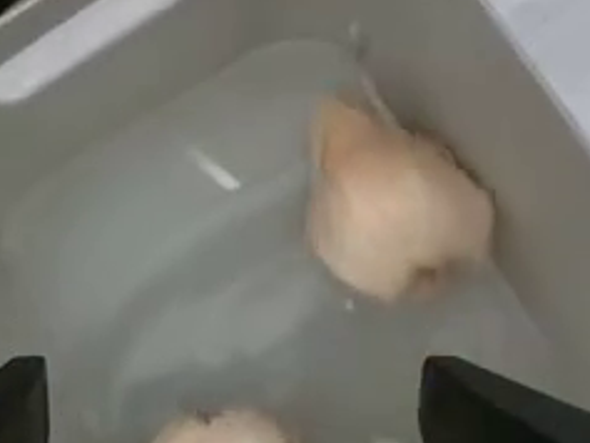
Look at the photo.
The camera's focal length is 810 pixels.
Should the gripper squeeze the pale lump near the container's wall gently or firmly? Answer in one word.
Gently
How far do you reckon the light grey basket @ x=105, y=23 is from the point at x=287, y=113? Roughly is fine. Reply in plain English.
The real-world distance between the light grey basket @ x=105, y=23 and the point at x=287, y=113 is approximately 61 mm.
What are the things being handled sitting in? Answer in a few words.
A grey plastic container
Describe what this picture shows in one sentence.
A slightly blurry view from above of a grey container holding cloudy liquid and pale, peach-coloured lumps, with dark gripper tips at the lower edges.
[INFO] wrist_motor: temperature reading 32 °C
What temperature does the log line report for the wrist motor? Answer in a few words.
32 °C
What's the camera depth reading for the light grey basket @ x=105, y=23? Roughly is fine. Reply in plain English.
From the lens, the light grey basket @ x=105, y=23 is about 212 mm away.
